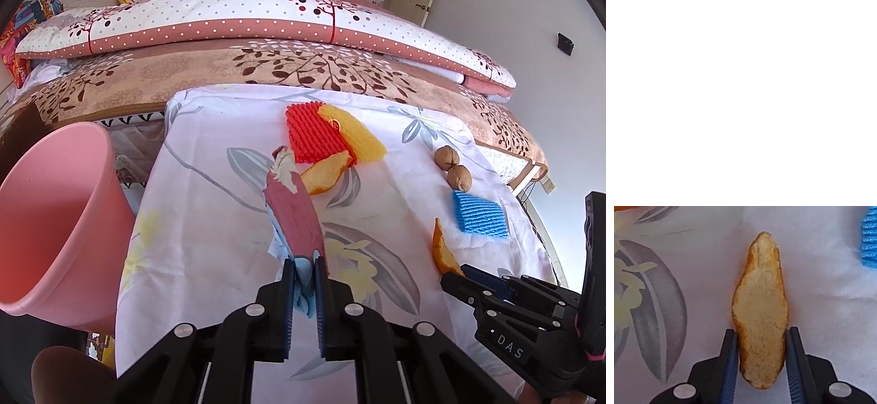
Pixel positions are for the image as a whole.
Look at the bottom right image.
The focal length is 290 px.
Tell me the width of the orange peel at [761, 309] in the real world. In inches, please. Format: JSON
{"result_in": 1.0}
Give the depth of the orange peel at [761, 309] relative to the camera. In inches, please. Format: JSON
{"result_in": 4.9}
